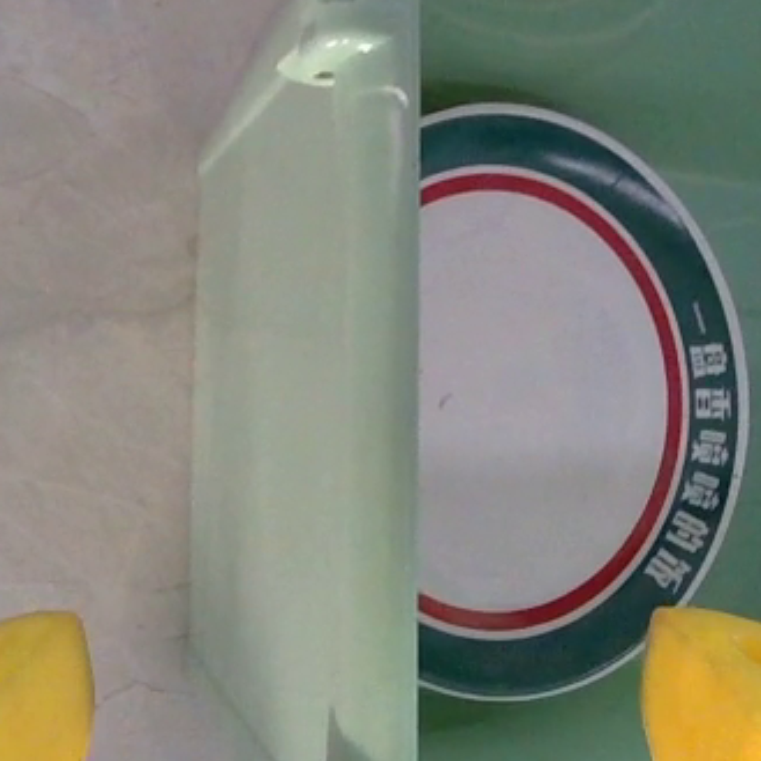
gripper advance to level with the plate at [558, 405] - 19 centimetres
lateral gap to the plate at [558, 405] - 7 centimetres to the right
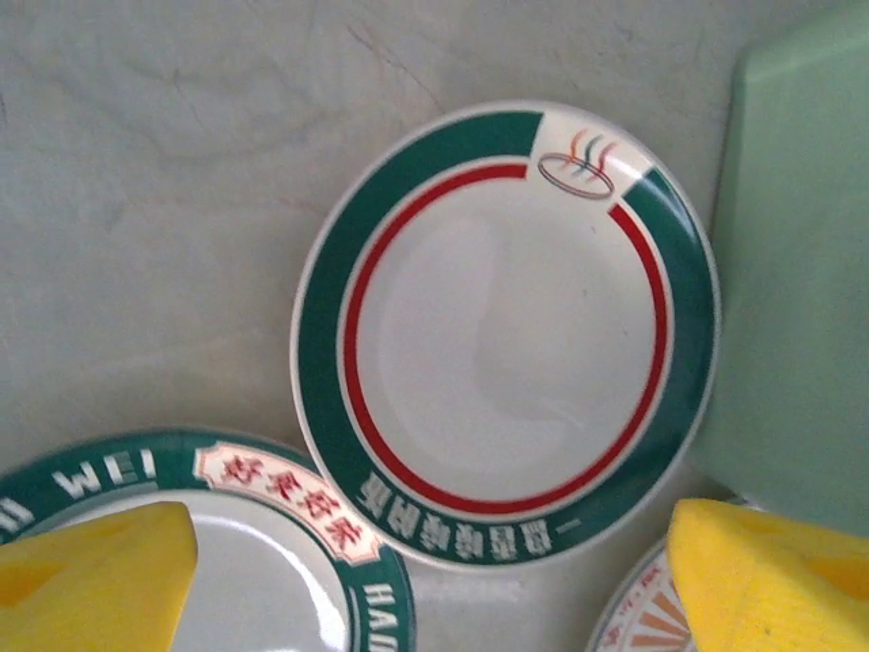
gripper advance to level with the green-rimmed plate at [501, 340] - 13 centimetres
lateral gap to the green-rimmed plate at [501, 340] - 3 centimetres to the right
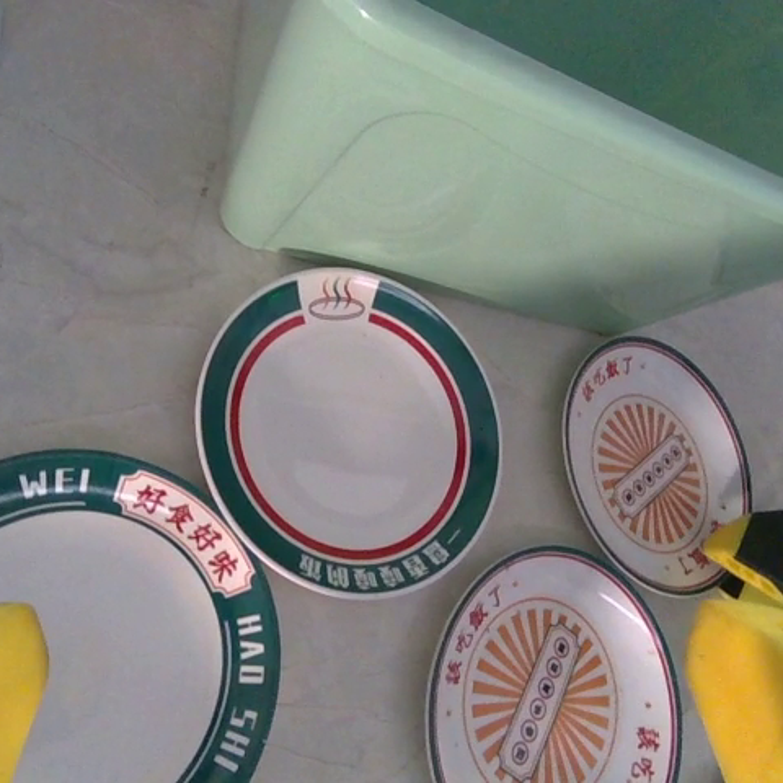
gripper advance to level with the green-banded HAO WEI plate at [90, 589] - 15 centimetres
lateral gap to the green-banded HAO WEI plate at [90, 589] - 12 centimetres to the left
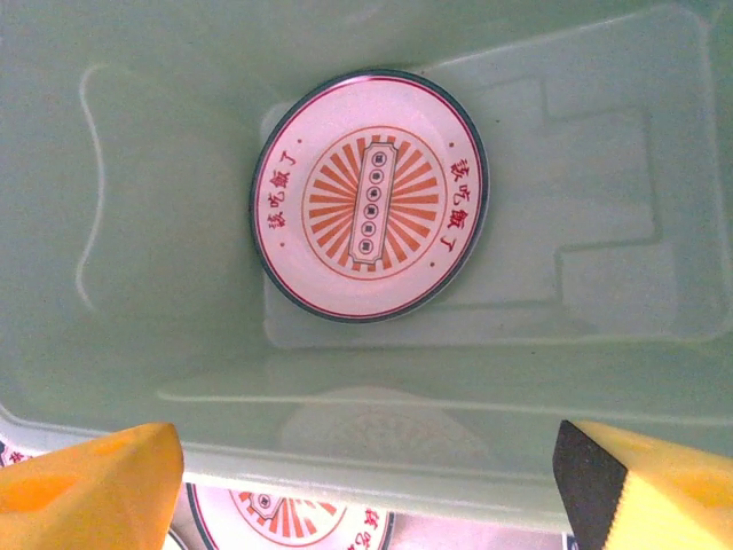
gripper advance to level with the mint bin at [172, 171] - 21 centimetres
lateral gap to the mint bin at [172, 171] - 12 centimetres to the left
